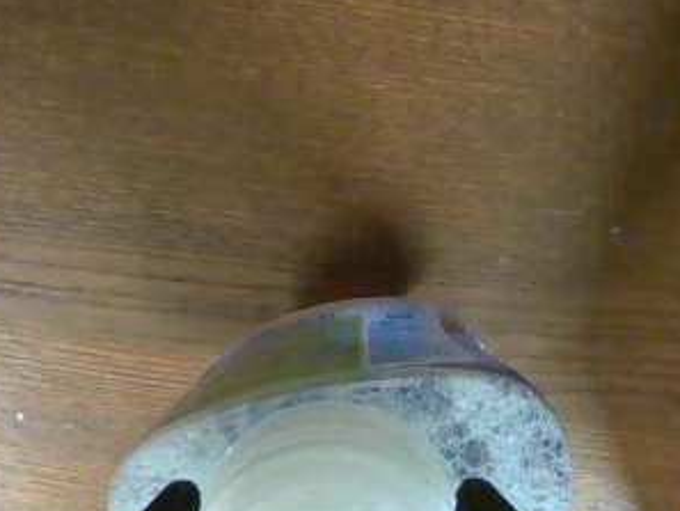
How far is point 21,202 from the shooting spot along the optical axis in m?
0.241

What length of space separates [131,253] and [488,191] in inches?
4.61

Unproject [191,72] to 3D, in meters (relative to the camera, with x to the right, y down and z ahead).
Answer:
(-0.046, -0.056, 0.228)

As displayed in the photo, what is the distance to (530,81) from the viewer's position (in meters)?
0.224

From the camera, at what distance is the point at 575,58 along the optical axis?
0.222 meters

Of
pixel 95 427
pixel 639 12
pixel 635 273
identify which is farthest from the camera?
pixel 95 427

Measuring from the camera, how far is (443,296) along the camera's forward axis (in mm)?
243

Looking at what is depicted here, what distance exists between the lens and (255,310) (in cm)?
24.7

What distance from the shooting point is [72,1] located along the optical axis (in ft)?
0.734

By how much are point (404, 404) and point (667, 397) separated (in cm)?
15.9

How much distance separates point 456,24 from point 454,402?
13.3 centimetres

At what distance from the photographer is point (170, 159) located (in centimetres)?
23.5

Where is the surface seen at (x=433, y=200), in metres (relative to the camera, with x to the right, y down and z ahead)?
(0.030, -0.017, 0.235)

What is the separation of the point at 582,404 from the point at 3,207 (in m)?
0.203

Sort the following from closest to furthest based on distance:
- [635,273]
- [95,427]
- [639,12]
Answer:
[639,12] < [635,273] < [95,427]

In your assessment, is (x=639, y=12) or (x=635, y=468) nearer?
(x=639, y=12)

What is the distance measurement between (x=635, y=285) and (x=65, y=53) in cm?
19.4

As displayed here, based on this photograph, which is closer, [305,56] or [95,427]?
[305,56]

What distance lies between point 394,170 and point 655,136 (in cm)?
8.0

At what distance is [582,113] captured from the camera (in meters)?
0.226

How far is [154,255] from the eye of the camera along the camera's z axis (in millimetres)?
244

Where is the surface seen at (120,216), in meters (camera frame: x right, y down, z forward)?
(-0.071, -0.013, 0.241)
